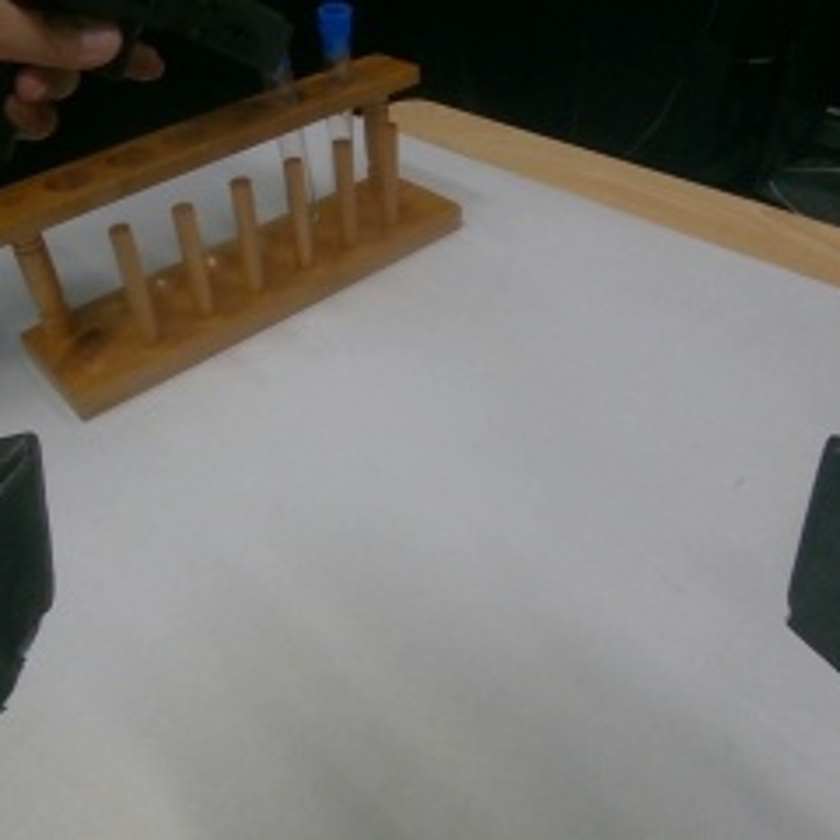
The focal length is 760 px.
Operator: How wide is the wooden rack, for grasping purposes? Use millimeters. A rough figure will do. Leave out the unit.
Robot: 102
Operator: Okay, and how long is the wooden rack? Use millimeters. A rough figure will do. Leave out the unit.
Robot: 207
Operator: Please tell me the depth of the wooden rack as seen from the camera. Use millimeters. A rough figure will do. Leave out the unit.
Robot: 360
